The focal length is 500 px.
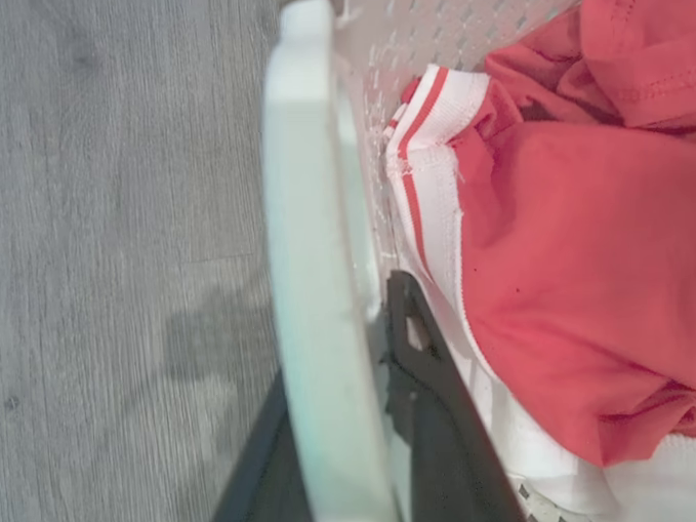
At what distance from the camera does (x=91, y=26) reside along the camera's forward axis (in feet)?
1.24

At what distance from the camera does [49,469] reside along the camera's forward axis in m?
0.36

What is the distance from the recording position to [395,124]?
0.522 ft

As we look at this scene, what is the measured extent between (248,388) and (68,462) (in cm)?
13.1

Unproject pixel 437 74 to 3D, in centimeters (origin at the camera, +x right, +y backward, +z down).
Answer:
(2.8, -15.5, -6.0)

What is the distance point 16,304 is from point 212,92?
0.20m

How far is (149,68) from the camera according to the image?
37.8 cm

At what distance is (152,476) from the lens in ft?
1.19

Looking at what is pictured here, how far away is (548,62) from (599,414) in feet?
0.39

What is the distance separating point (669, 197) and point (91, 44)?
1.315 feet

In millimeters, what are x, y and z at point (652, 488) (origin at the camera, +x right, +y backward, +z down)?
(100, -162, 75)

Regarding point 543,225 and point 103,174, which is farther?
point 103,174

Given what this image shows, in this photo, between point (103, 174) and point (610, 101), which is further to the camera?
point (103, 174)

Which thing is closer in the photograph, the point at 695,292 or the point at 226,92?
the point at 695,292

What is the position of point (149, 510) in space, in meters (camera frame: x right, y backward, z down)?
(-0.136, -0.363, 0.170)

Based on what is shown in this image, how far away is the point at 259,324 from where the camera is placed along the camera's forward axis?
370mm

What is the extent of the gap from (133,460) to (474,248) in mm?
315

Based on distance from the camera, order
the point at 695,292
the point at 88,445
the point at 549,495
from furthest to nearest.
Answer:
the point at 88,445 → the point at 549,495 → the point at 695,292

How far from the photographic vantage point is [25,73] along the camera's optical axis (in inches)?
14.86

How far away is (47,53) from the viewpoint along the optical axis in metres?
0.38

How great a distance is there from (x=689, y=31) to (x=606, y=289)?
8.6cm

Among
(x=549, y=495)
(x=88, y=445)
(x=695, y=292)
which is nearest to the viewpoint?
(x=695, y=292)

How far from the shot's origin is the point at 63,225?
37.1cm
